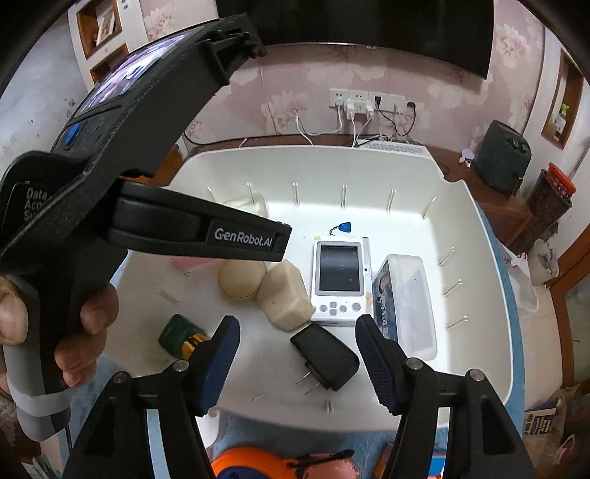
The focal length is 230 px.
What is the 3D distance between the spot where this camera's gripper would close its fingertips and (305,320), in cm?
6.3

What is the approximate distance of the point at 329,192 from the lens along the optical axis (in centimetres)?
26.4

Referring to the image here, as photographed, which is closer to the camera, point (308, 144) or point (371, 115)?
point (371, 115)

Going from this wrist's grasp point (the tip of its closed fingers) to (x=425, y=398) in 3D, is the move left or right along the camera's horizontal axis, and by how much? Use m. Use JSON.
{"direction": "right", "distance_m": 0.039}

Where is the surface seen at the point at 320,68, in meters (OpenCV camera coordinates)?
(0.087, -0.766, 0.666)

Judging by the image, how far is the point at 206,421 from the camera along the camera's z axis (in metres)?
0.149

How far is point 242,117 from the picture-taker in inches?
34.88

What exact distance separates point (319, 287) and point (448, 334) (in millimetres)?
142

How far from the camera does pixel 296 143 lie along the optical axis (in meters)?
0.910

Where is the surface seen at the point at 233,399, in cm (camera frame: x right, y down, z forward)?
(-4.8, 10.4, 14.2)

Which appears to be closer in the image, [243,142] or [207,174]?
[207,174]

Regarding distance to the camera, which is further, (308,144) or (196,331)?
(308,144)

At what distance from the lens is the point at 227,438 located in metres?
0.154

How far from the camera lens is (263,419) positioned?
100mm

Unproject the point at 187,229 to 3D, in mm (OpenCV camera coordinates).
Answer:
(-34, -9, 63)

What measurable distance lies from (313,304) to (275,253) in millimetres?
96

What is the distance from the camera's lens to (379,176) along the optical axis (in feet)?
0.759

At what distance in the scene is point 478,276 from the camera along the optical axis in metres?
0.151

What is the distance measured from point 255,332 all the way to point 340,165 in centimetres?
19.4

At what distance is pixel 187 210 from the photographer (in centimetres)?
6.1

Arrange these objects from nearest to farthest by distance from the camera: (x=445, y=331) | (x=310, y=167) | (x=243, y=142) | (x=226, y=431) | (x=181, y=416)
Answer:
(x=181, y=416) → (x=226, y=431) → (x=445, y=331) → (x=310, y=167) → (x=243, y=142)

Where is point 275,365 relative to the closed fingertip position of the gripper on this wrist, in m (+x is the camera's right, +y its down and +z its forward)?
(-0.022, 0.059, 0.060)

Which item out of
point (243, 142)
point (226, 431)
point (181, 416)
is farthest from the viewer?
point (243, 142)

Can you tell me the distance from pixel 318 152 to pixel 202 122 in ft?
3.325

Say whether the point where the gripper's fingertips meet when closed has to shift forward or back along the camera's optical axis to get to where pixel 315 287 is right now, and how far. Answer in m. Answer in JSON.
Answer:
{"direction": "forward", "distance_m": 0.072}

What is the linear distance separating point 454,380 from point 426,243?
21.4cm

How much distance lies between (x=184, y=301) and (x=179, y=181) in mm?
135
